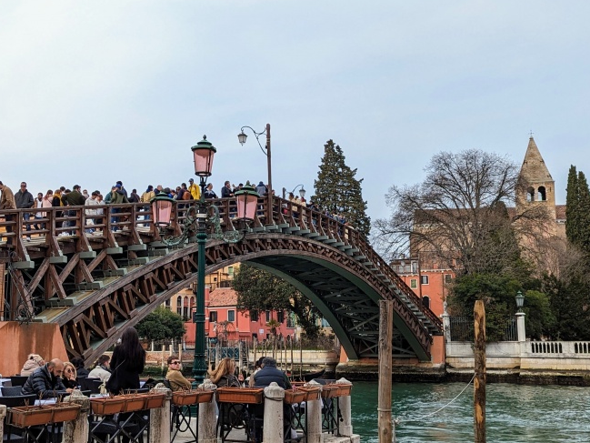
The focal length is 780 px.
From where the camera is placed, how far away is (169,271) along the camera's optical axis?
19043 mm

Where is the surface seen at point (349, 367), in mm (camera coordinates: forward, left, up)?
(41962, -2898, -7803)

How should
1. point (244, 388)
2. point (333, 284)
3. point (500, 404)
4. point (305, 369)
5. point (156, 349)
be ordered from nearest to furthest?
point (244, 388), point (500, 404), point (333, 284), point (305, 369), point (156, 349)

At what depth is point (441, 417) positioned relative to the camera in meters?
23.5

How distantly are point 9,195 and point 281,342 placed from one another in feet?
104

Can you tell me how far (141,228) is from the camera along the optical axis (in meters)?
19.0

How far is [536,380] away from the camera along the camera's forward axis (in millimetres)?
34767

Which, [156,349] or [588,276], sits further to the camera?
[156,349]

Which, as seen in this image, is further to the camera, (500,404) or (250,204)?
(500,404)

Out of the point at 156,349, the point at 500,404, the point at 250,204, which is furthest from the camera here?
the point at 156,349

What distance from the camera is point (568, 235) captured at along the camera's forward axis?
187 ft

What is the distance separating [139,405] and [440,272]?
47626mm

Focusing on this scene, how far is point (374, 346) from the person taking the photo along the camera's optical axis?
42331mm

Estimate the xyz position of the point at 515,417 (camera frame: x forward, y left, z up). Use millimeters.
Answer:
(23076, -6378, -5721)

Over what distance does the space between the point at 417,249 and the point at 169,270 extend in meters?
29.9

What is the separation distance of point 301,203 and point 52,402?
19900 millimetres

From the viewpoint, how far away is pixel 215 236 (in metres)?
20.5

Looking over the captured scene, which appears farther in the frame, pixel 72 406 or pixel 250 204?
pixel 250 204

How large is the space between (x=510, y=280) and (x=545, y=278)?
15.6ft

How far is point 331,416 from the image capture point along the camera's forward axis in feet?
33.2

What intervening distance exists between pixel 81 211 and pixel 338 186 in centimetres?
3347

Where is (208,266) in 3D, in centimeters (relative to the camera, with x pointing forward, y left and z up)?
(1969, 220, -115)

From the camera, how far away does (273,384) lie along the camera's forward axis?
8.24 m
